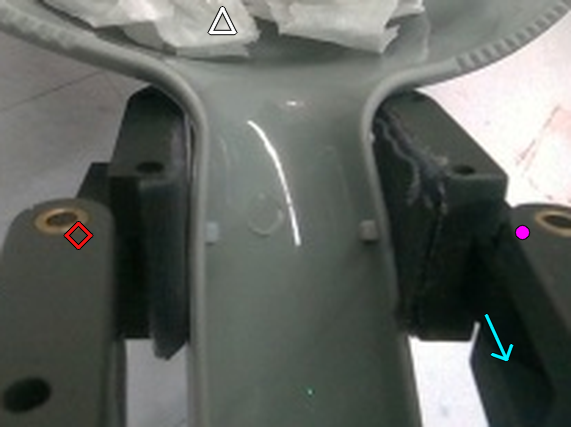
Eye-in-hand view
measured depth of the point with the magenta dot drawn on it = 3 inches
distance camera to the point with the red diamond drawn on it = 3 inches
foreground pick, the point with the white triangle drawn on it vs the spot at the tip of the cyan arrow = the spot at the tip of the cyan arrow
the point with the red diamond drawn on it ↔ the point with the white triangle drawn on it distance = 2 inches
